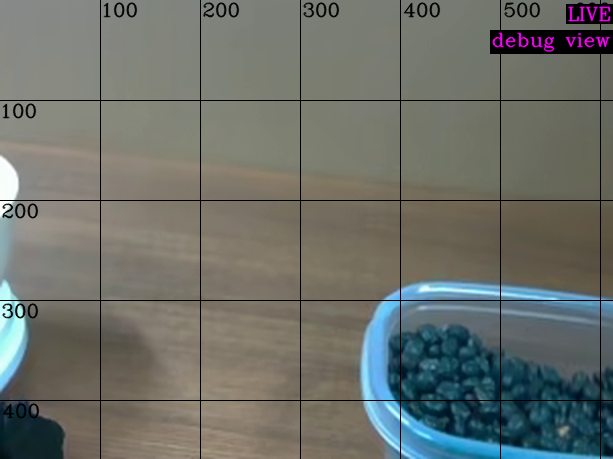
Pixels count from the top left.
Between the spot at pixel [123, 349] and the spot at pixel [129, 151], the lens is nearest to the spot at pixel [123, 349].
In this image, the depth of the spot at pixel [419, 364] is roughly 30.3 centimetres.
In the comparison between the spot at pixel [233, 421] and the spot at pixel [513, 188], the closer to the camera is the spot at pixel [233, 421].
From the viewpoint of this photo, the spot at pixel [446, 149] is 60.5 centimetres away.
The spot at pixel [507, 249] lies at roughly 52.7 centimetres from the camera.
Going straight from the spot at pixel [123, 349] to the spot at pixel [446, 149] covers 34.6 centimetres.
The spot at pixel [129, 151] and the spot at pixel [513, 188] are 36.9 centimetres apart.
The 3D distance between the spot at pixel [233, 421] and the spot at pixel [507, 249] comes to 27.9 centimetres.
